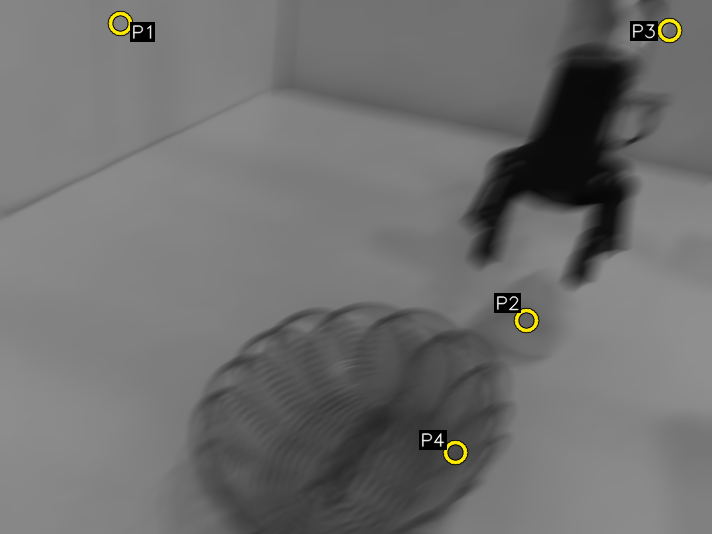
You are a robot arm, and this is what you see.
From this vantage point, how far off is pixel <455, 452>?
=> ~374 mm
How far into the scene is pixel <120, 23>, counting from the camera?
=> ~629 mm
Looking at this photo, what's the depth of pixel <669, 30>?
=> ~850 mm
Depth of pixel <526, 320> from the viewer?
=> ~476 mm
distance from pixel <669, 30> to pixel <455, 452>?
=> ~679 mm
